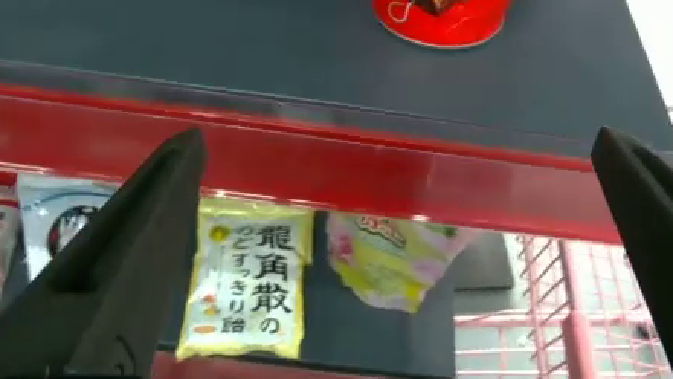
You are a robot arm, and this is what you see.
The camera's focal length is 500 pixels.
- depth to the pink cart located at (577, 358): 38.4 cm
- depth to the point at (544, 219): 23.2 cm
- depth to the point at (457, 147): 21.3 cm
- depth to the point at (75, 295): 7.6 cm
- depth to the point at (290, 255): 60.3 cm
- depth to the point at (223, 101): 21.2 cm
